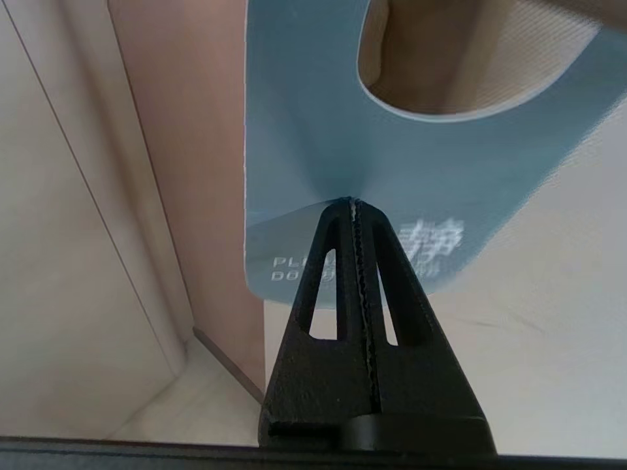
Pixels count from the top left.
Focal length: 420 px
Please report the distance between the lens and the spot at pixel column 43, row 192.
Approximately 49.8 cm.
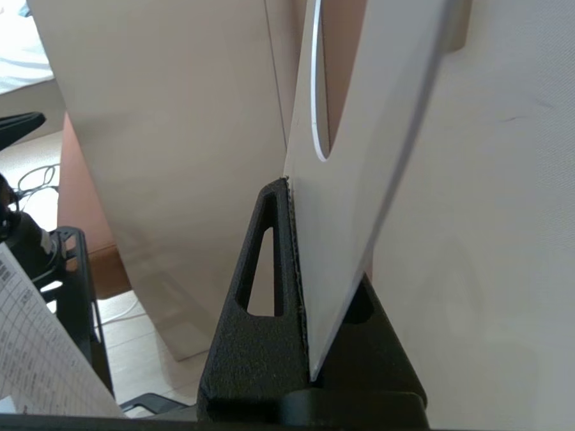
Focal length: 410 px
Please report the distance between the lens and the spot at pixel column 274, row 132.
Approximately 78.5 cm.
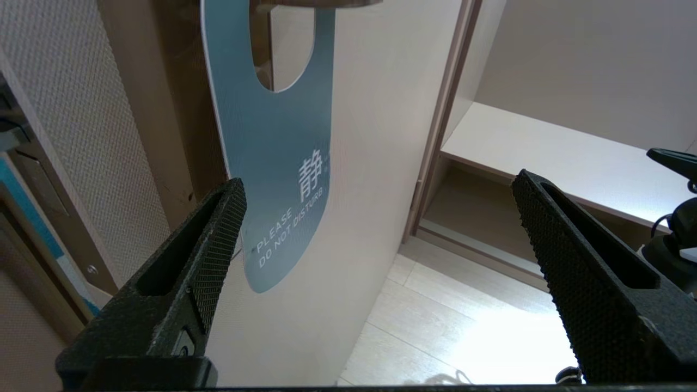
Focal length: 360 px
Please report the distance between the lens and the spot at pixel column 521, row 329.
Approximately 111.5 cm.
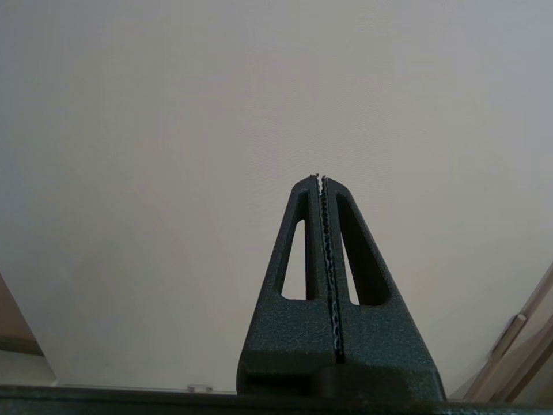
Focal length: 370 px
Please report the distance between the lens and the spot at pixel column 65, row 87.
Approximately 44.5 cm.
